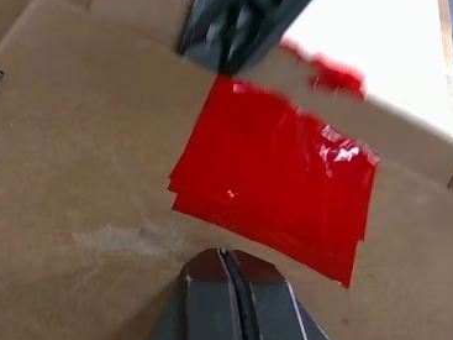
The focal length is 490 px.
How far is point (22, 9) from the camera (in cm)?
12.5
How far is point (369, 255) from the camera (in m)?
0.11
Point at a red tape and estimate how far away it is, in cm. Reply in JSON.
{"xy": [262, 171], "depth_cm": 11.5}
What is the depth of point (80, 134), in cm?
10.5
